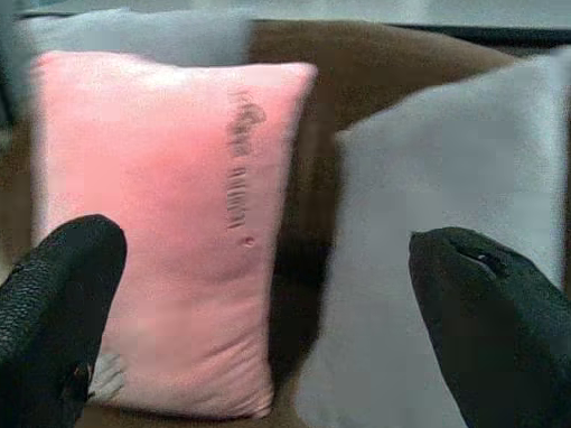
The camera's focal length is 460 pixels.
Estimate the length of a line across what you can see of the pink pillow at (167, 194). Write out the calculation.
Physical size ≈ 35.9 cm
Edges: (156, 410), (175, 67)
Size in pixels = sqrt((175 - 156)^2 + (410 - 67)^2) = 344 px
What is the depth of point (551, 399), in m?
0.06
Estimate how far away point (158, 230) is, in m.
0.44
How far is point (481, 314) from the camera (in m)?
0.07
